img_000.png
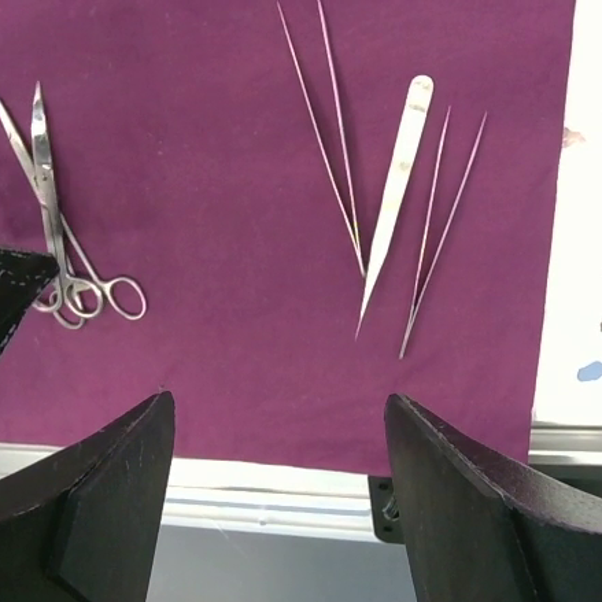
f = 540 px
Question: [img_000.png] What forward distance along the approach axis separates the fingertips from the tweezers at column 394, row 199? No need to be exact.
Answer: It's 0.14 metres.

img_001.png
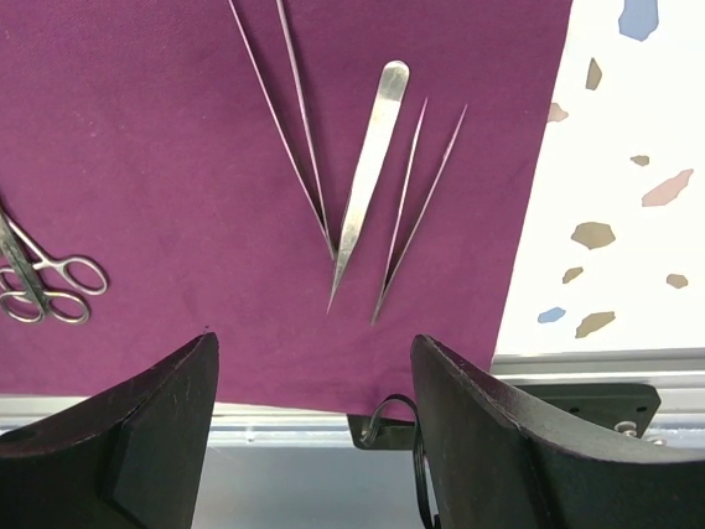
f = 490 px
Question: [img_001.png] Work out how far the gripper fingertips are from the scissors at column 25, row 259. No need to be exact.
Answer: It's 0.20 metres.

